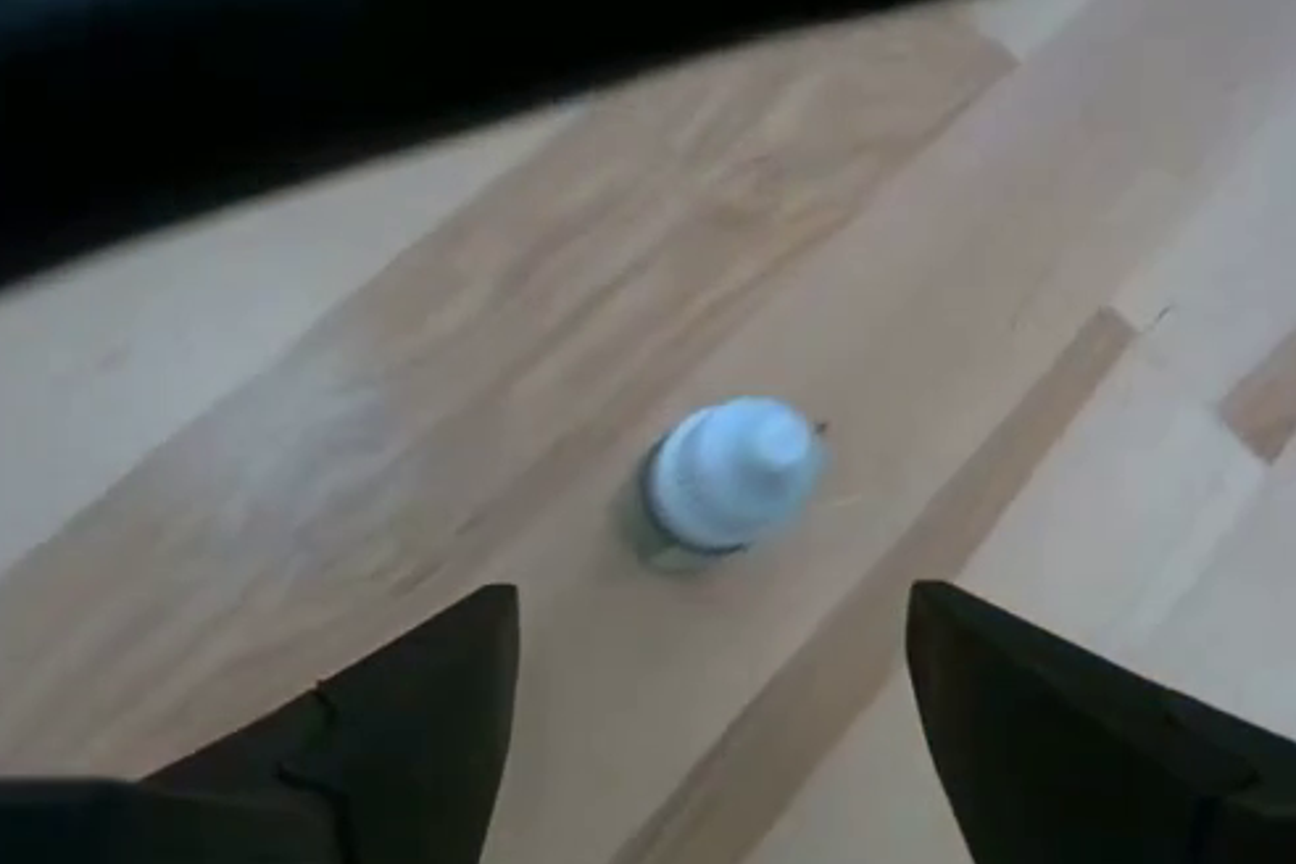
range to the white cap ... 10cm
